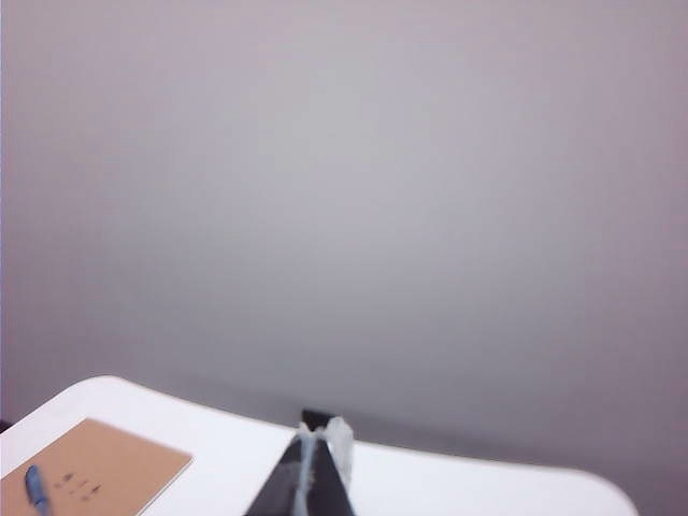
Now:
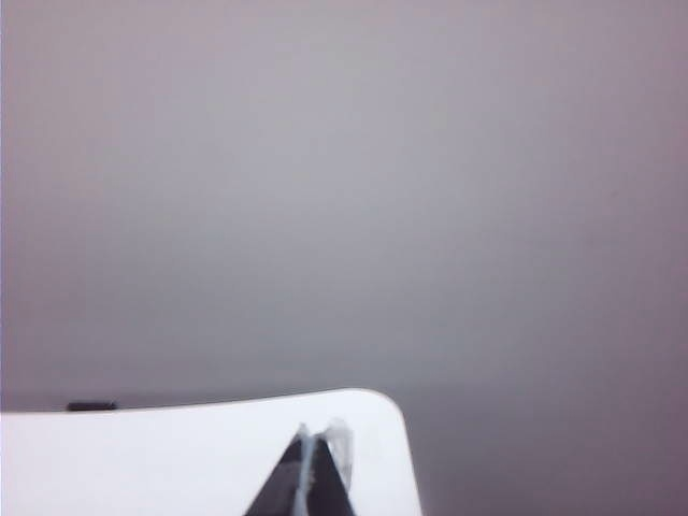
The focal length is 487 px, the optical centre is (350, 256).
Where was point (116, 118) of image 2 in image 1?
[366, 180]
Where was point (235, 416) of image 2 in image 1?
[454, 475]
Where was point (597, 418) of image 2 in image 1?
out of view
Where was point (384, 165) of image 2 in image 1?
[625, 230]
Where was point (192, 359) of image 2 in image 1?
[405, 394]
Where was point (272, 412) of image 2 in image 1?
[490, 480]
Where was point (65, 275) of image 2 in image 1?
[310, 305]
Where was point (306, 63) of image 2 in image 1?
[547, 130]
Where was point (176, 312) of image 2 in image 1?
[396, 349]
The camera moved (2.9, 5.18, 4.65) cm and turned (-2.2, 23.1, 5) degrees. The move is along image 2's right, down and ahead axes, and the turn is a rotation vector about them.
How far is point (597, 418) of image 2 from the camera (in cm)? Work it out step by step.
In image 1: out of view, so can't triangulate
Depth by eye ≈ 92.4 cm
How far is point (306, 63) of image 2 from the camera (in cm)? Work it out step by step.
In image 1: (547, 130)
Lens distortion: small
With the camera's turn undone = (547, 130) rotated by (2.2, -23.1, -5) degrees = (330, 112)
Disparity in y = 112 − 63 = 49 px
Pixels from centre = 112 − 256 = -144 px
Depth = (focal length × move down − pixels from centre × move ahead) ÷ disparity = (487 × 5.18 − (-144) × 4.65) ÷ 49 = (2522.66 − (-669.6)) ÷ 49 = 3192.26 ÷ 49 = 65.1 cm
